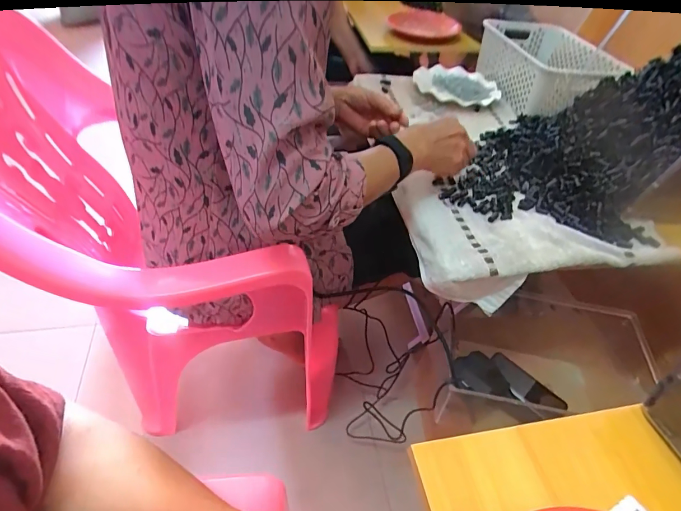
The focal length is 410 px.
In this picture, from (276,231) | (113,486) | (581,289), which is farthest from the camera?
(581,289)

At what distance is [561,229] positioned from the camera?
22.59 inches

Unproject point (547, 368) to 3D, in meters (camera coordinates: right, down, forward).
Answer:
(0.374, 0.203, 0.741)

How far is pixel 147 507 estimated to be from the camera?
0.268 m

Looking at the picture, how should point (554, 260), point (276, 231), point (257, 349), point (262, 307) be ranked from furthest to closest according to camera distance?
point (257, 349) > point (262, 307) > point (554, 260) > point (276, 231)

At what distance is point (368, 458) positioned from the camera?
2.761 ft

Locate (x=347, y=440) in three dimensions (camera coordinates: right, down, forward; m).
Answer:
(0.015, 0.386, 0.861)

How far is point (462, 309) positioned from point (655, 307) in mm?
349

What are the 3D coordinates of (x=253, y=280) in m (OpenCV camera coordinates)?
(-0.102, 0.030, 0.485)

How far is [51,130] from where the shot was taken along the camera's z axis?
25.03 inches

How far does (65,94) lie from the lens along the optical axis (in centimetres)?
65.0

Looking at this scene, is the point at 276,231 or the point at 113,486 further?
the point at 276,231

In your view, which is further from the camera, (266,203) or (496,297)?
(496,297)

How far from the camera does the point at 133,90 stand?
429 mm

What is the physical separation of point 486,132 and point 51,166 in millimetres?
725

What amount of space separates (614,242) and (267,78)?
507 mm

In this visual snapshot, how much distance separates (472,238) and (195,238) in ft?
1.202

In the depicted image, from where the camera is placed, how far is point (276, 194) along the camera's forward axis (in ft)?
1.310

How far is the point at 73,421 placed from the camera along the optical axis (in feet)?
1.027

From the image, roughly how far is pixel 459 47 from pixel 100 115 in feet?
2.789

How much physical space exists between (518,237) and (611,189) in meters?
0.187

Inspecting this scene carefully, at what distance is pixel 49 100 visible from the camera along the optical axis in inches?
24.73
